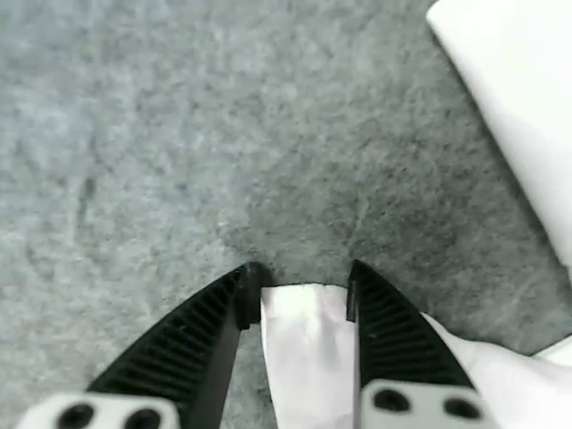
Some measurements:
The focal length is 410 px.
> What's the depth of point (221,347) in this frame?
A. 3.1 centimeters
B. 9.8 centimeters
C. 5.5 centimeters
B. 9.8 centimeters
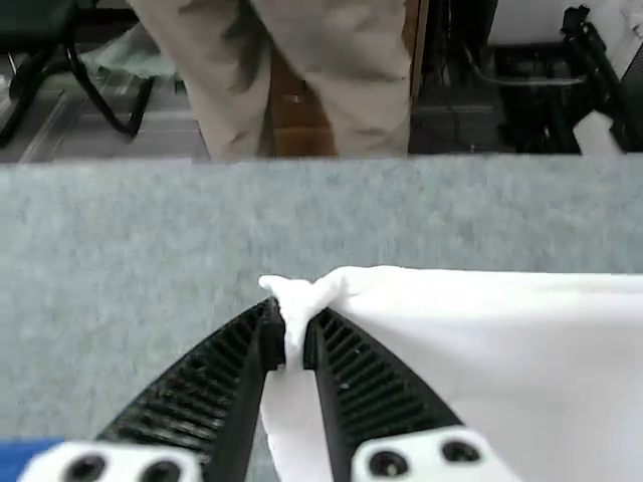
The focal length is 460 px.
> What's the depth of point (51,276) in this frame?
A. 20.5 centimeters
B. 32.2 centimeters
B. 32.2 centimeters
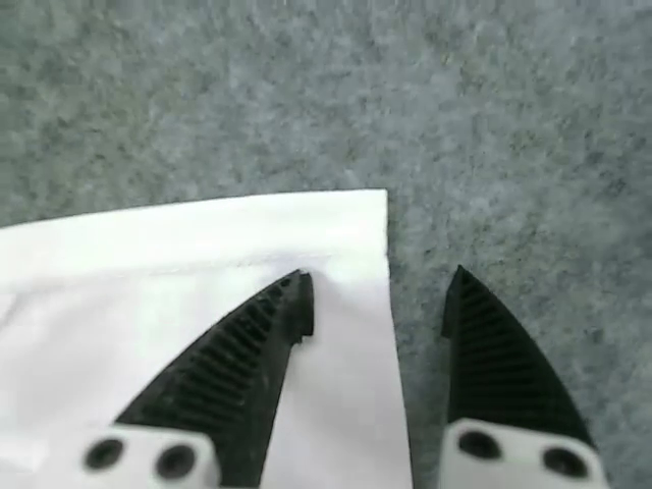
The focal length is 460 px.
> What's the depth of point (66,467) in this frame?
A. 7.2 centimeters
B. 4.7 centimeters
A. 7.2 centimeters
